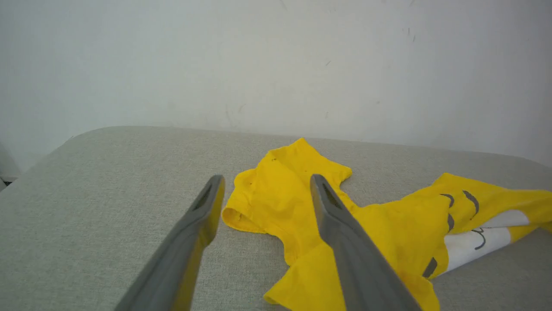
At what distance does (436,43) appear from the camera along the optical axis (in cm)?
46.7

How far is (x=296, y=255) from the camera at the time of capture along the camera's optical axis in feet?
0.674

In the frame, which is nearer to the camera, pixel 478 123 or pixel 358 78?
pixel 358 78

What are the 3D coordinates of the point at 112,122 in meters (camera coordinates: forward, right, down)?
(0.586, -0.447, -0.077)

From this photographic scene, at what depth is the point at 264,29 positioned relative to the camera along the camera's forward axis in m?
0.456

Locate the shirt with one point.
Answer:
(276,194)

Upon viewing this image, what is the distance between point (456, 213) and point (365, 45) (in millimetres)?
397

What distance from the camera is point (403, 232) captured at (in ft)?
0.562

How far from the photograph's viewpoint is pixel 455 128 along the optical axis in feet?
1.962

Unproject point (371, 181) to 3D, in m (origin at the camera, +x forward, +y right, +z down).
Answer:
(0.319, 0.147, 0.047)

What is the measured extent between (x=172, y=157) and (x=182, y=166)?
0.103 ft

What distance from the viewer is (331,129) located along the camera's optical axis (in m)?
0.599

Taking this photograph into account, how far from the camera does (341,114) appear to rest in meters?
0.572

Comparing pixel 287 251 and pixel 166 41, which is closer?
pixel 287 251

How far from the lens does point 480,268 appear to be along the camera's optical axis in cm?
21.3

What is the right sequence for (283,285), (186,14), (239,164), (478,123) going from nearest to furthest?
(283,285), (239,164), (186,14), (478,123)

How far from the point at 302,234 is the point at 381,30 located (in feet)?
1.528

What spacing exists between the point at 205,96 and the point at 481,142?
82.2 centimetres
